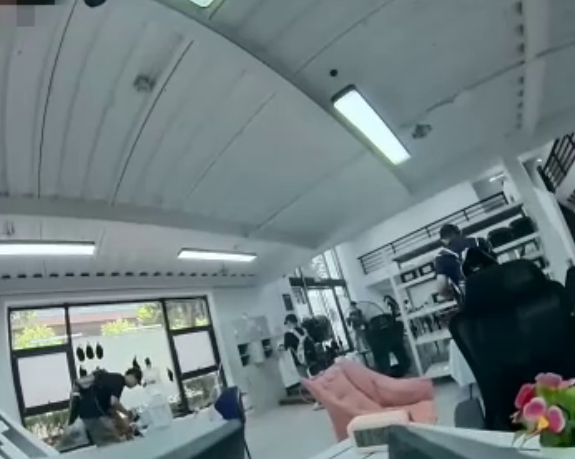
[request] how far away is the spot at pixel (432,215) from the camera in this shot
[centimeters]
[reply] It's about 382.0 centimeters away.
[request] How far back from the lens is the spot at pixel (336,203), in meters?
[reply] 3.585 meters from the camera.
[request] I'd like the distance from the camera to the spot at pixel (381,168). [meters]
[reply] 3.037 meters, roughly.
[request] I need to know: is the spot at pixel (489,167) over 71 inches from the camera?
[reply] yes
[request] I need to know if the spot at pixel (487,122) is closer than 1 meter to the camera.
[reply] no
